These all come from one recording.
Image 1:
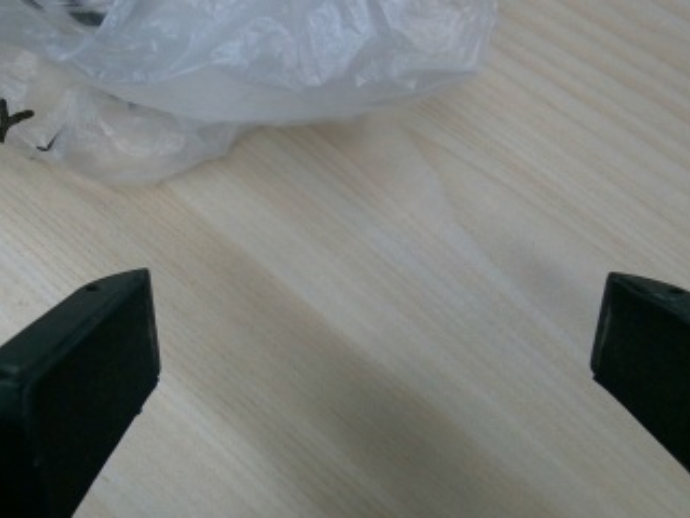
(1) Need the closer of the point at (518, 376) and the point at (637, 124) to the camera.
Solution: the point at (518, 376)
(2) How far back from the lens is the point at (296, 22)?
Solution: ~0.131m
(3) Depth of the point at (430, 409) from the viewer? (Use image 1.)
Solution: ~0.144m
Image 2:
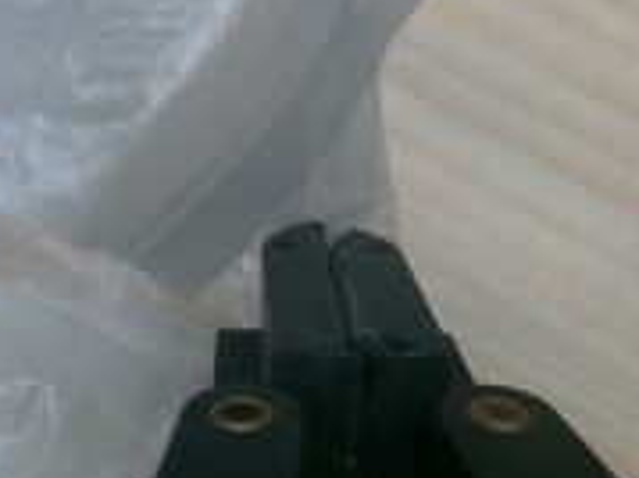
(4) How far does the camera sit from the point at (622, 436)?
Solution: ~0.128m
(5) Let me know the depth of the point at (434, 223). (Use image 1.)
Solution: ~0.159m
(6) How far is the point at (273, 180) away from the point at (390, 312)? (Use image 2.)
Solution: ~0.036m
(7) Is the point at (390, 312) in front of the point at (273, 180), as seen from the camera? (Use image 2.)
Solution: yep
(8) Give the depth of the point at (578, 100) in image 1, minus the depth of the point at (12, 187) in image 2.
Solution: 0.081m
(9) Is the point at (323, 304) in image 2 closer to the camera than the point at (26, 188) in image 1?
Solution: yep
